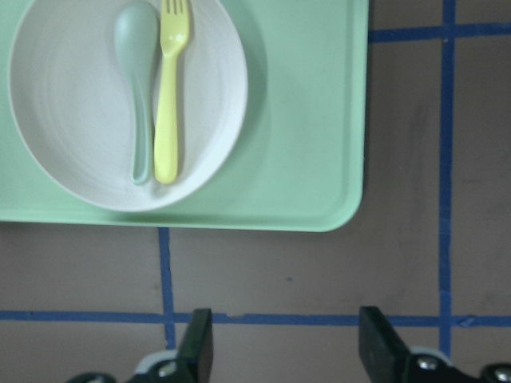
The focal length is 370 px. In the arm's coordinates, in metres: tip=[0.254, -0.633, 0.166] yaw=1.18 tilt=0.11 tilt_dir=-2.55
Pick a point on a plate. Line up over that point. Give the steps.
Plate: at (68, 89)
Where the gripper would land: (289, 250)
Gap right in the image ≈ -0.187 m
Gap up in the image ≈ 0.144 m
Image right, in the arm's axes = (cos(yaw), sin(yaw)) = (cos(1.18), sin(1.18)) = (0.381, 0.925)
Image up, in the arm's axes = (-sin(yaw), cos(yaw)) = (-0.925, 0.381)
Move = gap right × image right + gap up × image up = -0.187 × (0.381, 0.925) + 0.144 × (-0.925, 0.381) = (-0.204, -0.118) m
Target = tip + move = (0.254, -0.633) + (-0.204, -0.118) = (0.050, -0.751) m
Length of the move = √((-0.204)² + (-0.118)²) = 0.236 m
Lined up before moving (within 0.02 m)? 0.236 ≥ 0.02, so no
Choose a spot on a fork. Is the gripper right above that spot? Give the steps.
Fork: at (174, 33)
Where the gripper would land: (289, 250)
Gap right in the image ≈ -0.089 m
Gap up in the image ≈ 0.182 m
Image right, in the arm's axes = (cos(yaw), sin(yaw)) = (cos(1.18), sin(1.18)) = (0.381, 0.925)
Image up, in the arm's axes = (-sin(yaw), cos(yaw)) = (-0.925, 0.381)
Move = gap right × image right + gap up × image up = -0.089 × (0.381, 0.925) + 0.182 × (-0.925, 0.381) = (-0.202, -0.013) m
Target = tip + move = (0.254, -0.633) + (-0.202, -0.013) = (0.052, -0.646) m
Length of the move = √((-0.202)² + (-0.013)²) = 0.202 m
Lined up (within 0.02 m)? 0.202 ≥ 0.02, so no
